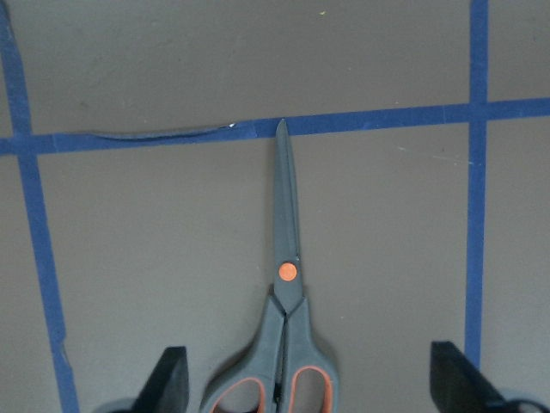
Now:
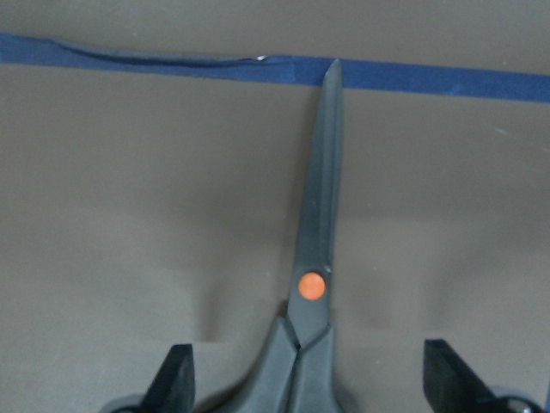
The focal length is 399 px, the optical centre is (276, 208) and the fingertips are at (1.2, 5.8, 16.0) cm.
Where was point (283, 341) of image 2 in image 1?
[274, 311]
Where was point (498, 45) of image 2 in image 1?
[390, 91]
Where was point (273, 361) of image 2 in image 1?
[269, 326]
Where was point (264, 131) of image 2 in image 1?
[240, 172]
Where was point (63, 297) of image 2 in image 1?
[120, 303]
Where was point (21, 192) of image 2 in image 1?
[83, 237]
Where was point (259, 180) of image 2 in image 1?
[242, 205]
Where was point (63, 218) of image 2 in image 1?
[113, 249]
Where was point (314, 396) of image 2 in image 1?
[300, 345]
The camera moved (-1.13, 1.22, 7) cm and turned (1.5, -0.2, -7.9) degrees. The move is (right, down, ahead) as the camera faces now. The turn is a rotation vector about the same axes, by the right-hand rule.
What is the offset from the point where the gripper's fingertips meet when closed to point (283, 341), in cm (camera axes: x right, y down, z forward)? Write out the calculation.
Match in image 1: (274, 311)
Lens distortion: small
Without the rotation = (274, 311) rotated by (-1.5, 0.2, 7.9) degrees = (260, 321)
Disparity in x = 260 − 283 = -23 px
Pixels from centre = 260 − 276 = -16 px
Depth = (focal length × move right − pixels from centre × move ahead) ÷ disparity = (399 × (-1.13) − (-16) × 7) ÷ (-23) = (-450.87 − (-112)) ÷ (-23) = -338.87 ÷ (-23) = 14.7 cm
Right of the camera = (x − centre x) × depth ÷ focal length = (283 − 276) × 14.7 ÷ 399 = 0.3 cm
Down from the camera = (y − centre y) × depth ÷ focal length = (341 − 208) × 14.7 ÷ 399 = 4.9 cm
Offset = (right, down, depth) − fingertips = (0.3, 4.9, 14.7) − (1.2, 5.8, 16.0) = (-0.9, -0.9, -1.3) cm
Between the fingers? maybe
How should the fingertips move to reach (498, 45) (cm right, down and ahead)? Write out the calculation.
Match in image 1: (390, 91)
Lens distortion: small
Without the rotation = (390, 91) rotated by (-1.5, 0.2, 7.9) degrees = (405, 119)
Disparity in x = 405 − 498 = -93 px
Pixels from centre = 405 − 276 = 129 px
Depth = (focal length × move right − pixels from centre × move ahead) ÷ disparity = (399 × (-1.13) − 129 × 7) ÷ (-93) = (-450.87 − 903) ÷ (-93) = -1353.87 ÷ (-93) = 14.6 cm
Right of the camera = (x − centre x) × depth ÷ focal length = (498 − 276) × 14.6 ÷ 399 = 8.1 cm
Down from the camera = (y − centre y) × depth ÷ focal length = (45 − 208) × 14.6 ÷ 399 = -6.0 cm
Offset = (right, down, depth) − fingertips = (8.1, -6.0, 14.6) − (1.2, 5.8, 16.0) = (6.9, -11.8, -1.4) cm
Between the fingers? no
